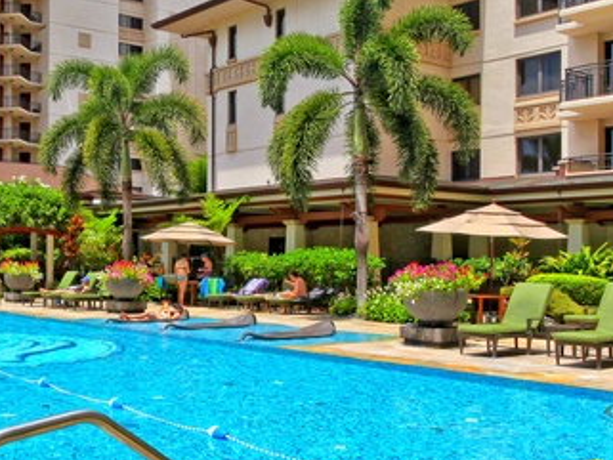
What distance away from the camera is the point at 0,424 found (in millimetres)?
7910

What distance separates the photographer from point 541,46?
28.0 m

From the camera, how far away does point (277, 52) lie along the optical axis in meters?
20.7

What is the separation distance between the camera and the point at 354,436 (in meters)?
7.71

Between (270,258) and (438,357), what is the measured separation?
12.3m

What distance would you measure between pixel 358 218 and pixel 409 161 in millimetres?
1854

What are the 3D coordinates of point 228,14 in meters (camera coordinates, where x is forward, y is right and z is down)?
(31.64, -3.19, -8.25)

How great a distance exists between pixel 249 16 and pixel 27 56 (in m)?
23.6

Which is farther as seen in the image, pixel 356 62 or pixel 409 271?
pixel 356 62

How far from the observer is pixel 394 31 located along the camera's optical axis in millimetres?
20766

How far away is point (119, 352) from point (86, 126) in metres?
13.5

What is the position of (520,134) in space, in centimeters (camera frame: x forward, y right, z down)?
(2820, 658, -301)

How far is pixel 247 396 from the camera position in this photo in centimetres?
967

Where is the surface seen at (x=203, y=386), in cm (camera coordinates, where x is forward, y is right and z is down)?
(1035, -136, 202)

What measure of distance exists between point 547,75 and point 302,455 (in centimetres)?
2321

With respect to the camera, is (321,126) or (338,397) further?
(321,126)

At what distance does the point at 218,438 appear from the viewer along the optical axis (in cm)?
745

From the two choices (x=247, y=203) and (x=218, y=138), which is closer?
(x=247, y=203)

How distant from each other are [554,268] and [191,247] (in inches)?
490

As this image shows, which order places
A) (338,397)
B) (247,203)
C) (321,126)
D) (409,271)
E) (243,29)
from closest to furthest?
(338,397), (409,271), (321,126), (247,203), (243,29)

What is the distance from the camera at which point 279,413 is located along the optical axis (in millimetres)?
8680

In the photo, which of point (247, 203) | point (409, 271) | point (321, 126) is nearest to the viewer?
point (409, 271)

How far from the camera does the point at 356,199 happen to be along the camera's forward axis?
69.3 feet
